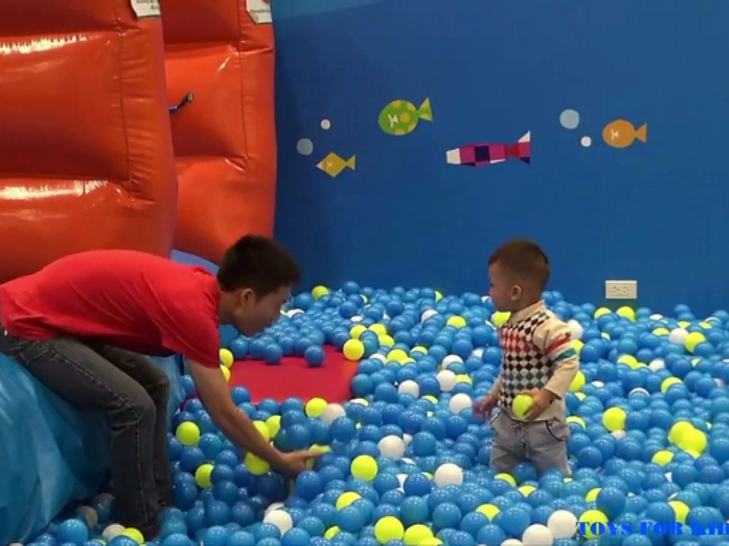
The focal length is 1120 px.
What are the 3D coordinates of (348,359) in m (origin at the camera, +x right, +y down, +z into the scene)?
(-0.05, 0.27, 3.50)

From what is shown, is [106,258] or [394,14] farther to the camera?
[394,14]

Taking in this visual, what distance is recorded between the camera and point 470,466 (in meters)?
2.64

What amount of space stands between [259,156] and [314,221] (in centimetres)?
52

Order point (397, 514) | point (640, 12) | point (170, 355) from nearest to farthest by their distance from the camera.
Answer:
1. point (397, 514)
2. point (170, 355)
3. point (640, 12)

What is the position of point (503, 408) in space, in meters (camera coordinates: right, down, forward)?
(0.32, 0.31, 2.58)

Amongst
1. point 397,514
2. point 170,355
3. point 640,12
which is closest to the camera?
point 397,514

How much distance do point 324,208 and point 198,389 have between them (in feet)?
7.02

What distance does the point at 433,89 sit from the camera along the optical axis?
4.20m

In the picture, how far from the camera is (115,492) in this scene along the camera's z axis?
237cm

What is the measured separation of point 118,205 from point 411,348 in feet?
3.86

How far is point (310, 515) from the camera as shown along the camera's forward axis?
7.53 feet

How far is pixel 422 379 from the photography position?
315 centimetres

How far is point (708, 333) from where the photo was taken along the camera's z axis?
11.6 feet

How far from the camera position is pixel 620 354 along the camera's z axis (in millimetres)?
3456

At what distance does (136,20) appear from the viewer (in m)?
2.87

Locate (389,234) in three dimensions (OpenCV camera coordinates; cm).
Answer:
(10, -15, 435)

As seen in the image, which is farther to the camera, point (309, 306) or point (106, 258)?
point (309, 306)

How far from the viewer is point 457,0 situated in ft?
13.5

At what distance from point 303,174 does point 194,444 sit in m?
1.86

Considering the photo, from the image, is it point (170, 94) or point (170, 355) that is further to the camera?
point (170, 94)

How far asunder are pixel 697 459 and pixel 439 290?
1.91 m

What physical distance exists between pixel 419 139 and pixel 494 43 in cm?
45
